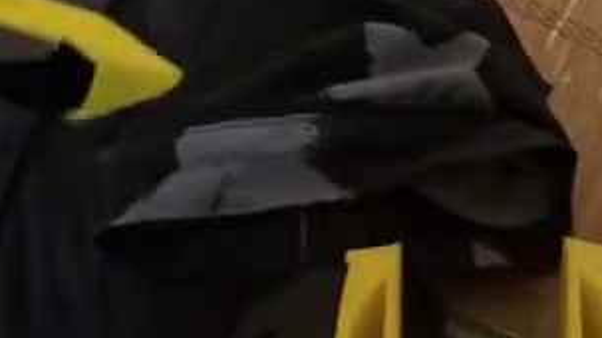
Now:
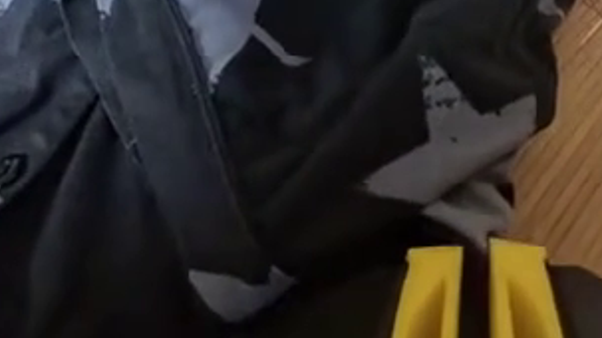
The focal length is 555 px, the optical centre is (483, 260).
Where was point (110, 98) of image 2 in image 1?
[12, 215]
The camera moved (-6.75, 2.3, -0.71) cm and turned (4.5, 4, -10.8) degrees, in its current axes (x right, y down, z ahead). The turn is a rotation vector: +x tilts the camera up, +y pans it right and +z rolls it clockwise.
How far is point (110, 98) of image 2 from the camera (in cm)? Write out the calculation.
Match in image 1: (12, 215)
Lens distortion: too large to triangulate
Depth ~ 19.1 cm
